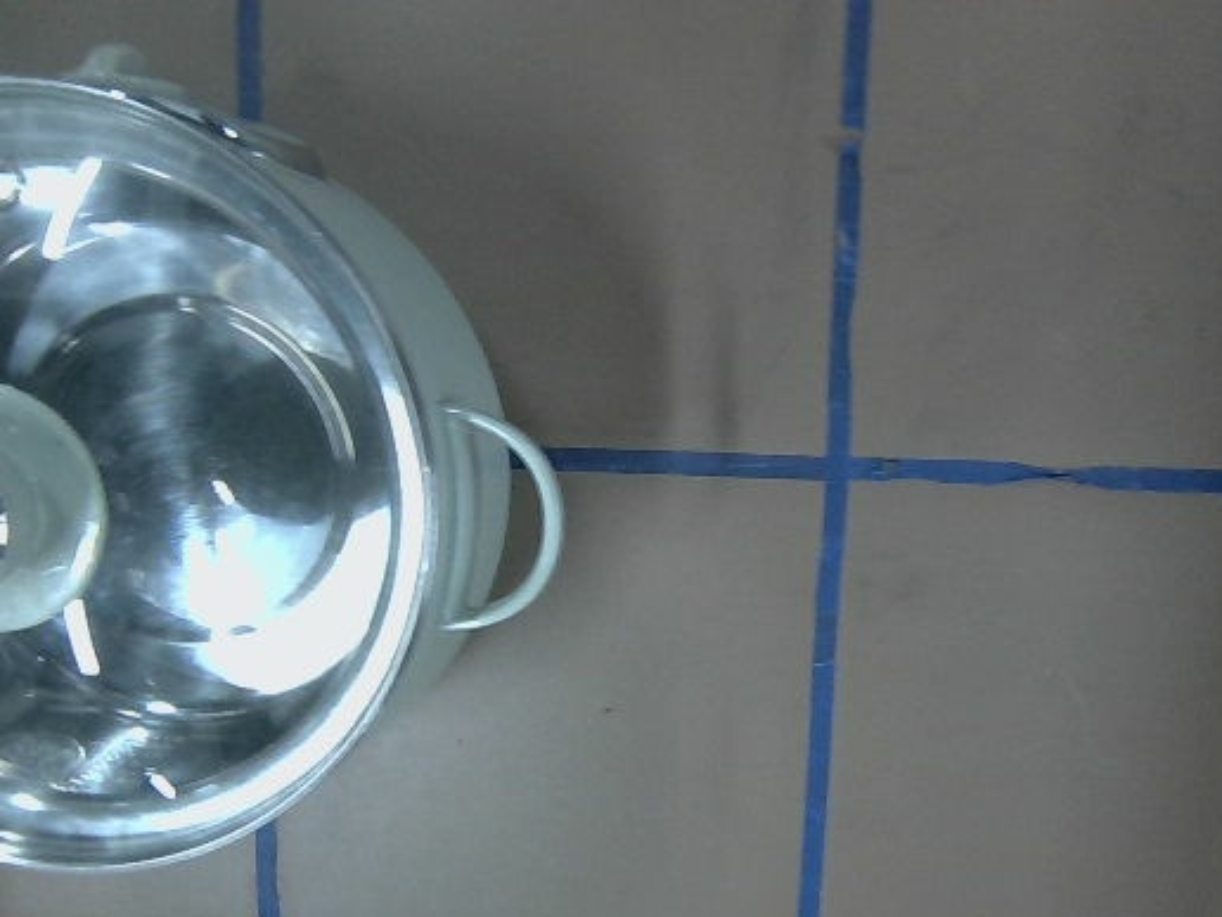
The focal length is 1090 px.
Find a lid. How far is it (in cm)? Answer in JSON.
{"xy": [105, 261], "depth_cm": 39.0}
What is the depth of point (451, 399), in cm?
34.6
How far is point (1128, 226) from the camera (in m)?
0.436
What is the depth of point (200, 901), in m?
0.498
